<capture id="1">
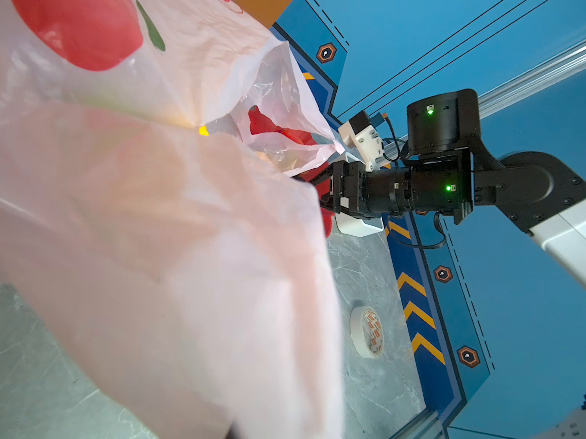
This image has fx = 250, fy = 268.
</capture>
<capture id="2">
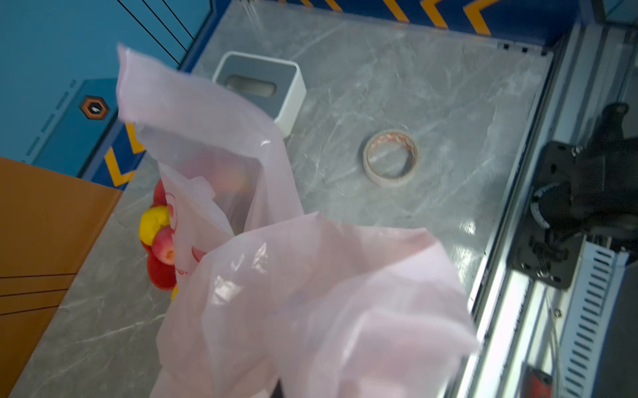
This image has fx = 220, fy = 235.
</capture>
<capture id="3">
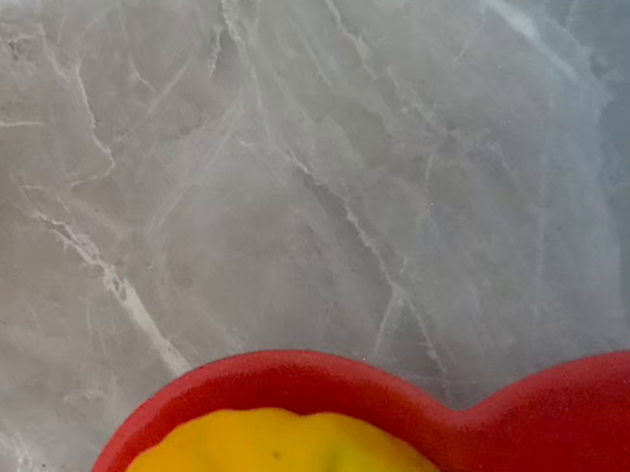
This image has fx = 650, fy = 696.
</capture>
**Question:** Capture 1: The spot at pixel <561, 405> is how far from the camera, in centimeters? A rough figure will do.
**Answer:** about 58cm

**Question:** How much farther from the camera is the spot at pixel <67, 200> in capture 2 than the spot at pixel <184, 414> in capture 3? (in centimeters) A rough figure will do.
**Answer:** 34cm

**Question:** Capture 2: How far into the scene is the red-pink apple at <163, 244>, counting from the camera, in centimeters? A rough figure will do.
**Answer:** about 34cm

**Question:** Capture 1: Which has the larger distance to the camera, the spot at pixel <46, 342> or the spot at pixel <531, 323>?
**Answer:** the spot at pixel <531, 323>

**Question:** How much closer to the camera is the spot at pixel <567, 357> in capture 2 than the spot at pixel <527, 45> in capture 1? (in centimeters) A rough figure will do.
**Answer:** 34cm

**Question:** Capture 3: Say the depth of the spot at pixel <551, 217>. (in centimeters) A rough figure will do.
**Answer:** about 15cm

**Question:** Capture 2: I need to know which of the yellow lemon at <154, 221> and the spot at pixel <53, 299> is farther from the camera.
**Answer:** the spot at pixel <53, 299>

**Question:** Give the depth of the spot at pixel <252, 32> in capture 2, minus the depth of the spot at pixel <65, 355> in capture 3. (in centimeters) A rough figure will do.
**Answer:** 36cm

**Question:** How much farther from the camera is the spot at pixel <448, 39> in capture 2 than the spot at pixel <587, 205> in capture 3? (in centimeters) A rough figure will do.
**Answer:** 28cm

